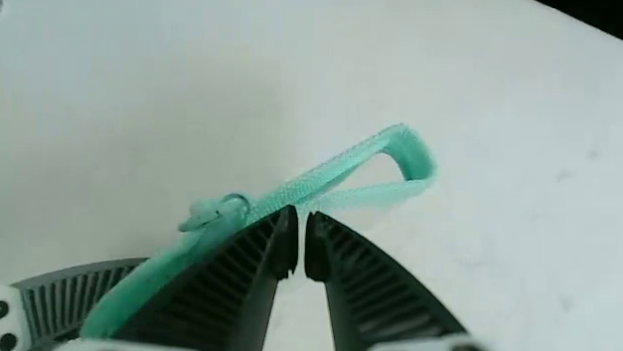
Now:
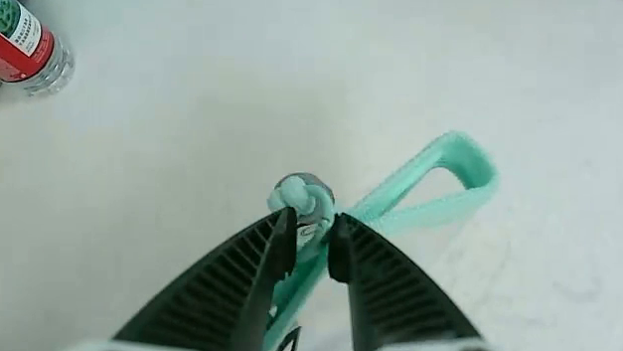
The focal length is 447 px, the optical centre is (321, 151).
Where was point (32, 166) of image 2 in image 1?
out of view
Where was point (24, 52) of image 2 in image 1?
out of view
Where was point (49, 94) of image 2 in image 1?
out of view
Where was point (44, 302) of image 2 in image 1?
out of view
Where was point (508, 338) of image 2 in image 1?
hidden
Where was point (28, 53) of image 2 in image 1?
out of view
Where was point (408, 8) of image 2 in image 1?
out of view
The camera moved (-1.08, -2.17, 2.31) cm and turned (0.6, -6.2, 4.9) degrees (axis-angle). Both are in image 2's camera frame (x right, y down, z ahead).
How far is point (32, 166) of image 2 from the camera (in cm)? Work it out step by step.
Match in image 1: out of view, so can't triangulate
Estimated depth ≈ 38.6 cm
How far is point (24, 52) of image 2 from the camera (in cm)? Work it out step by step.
Match in image 1: out of view, so can't triangulate
Estimated depth ≈ 35.9 cm
